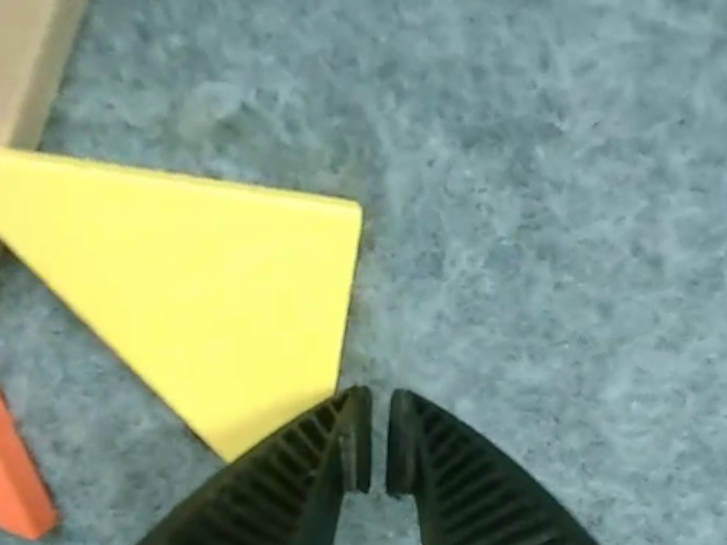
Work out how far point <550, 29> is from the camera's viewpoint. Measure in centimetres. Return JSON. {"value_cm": 10.8}
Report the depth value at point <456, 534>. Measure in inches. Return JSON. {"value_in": 3.4}
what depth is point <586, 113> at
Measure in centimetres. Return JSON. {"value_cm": 11.1}
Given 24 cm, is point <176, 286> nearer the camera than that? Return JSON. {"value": true}
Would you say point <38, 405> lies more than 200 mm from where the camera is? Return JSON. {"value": false}
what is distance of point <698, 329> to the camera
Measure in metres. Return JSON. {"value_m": 0.119}
